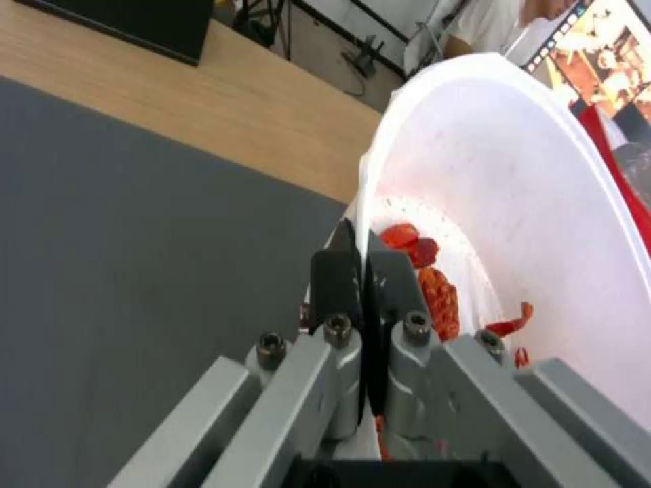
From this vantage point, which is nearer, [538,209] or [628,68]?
[538,209]

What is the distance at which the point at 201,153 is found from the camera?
411 mm

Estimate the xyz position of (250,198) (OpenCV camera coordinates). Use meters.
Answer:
(-0.094, -0.045, 0.424)

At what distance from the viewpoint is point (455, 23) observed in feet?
5.986

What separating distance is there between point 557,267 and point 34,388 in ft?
1.206

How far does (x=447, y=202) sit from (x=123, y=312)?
0.274m

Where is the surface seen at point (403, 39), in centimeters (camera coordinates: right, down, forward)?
(73.2, -142.1, 303.2)

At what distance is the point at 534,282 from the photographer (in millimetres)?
227

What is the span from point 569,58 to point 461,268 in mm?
1377

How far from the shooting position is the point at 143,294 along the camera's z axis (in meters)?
0.299

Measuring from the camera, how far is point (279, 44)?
2153mm

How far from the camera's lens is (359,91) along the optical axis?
107.23 inches

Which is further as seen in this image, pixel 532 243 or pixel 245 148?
pixel 245 148

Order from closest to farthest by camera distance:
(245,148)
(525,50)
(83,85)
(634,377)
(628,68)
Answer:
1. (634,377)
2. (83,85)
3. (245,148)
4. (628,68)
5. (525,50)

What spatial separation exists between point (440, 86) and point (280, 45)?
7.235 ft

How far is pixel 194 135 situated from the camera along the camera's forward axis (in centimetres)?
42.0

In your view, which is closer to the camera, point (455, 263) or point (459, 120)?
point (459, 120)

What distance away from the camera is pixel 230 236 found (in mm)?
381

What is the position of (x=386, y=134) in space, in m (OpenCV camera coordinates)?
(0.026, -0.035, 0.140)

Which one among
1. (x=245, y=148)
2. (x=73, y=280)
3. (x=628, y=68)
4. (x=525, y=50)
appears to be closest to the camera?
(x=73, y=280)

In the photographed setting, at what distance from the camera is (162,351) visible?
28.8 cm

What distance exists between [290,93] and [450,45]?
1.540m

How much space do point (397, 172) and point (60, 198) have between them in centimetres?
29.8
